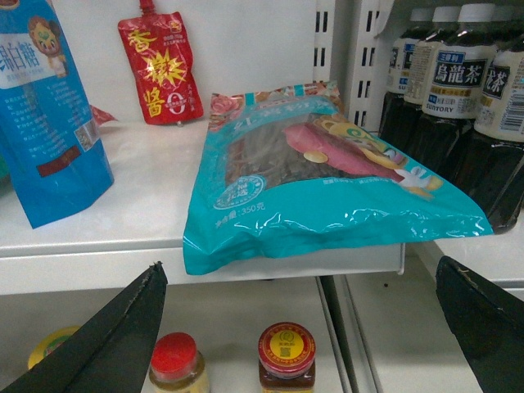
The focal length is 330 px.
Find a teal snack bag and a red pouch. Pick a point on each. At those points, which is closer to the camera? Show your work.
Teal snack bag: at (311, 188), depth ≈ 23.3 cm
Red pouch: at (160, 70), depth ≈ 47.8 cm
Comparison: 23.3 < 47.8
Closer: teal snack bag
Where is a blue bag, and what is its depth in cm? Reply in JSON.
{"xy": [45, 106], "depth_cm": 25.6}
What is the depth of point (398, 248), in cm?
24.4
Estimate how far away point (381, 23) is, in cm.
47.9
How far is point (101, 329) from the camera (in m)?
0.07
